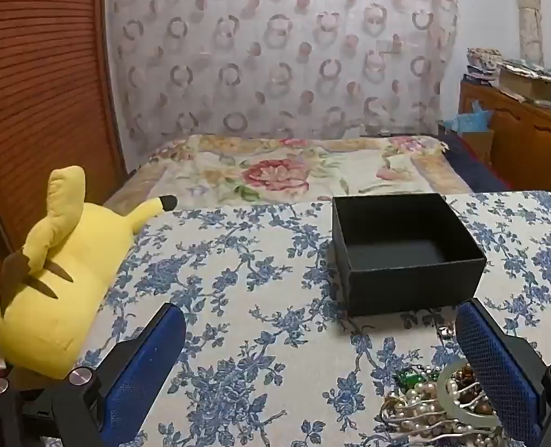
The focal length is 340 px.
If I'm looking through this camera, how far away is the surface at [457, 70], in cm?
195.6 cm.
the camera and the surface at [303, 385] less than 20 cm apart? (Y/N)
N.
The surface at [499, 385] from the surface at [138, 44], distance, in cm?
238.5 cm.
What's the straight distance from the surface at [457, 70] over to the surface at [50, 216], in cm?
246.5 cm.
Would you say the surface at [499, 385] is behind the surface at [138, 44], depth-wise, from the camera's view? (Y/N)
N.
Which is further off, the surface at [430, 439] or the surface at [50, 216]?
The surface at [50, 216].
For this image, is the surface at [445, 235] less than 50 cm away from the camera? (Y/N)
Y.
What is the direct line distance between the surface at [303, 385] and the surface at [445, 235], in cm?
22.8 cm.
